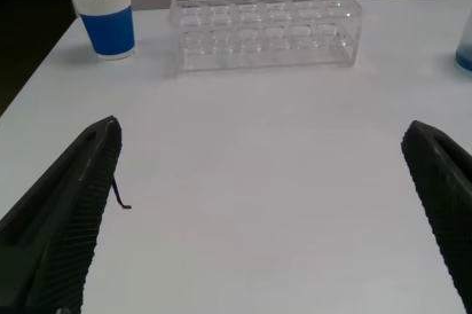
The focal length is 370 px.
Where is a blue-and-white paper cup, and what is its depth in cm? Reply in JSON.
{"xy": [104, 12], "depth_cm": 47.7}
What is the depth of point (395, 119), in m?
0.394
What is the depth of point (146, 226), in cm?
30.3
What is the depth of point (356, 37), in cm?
46.2
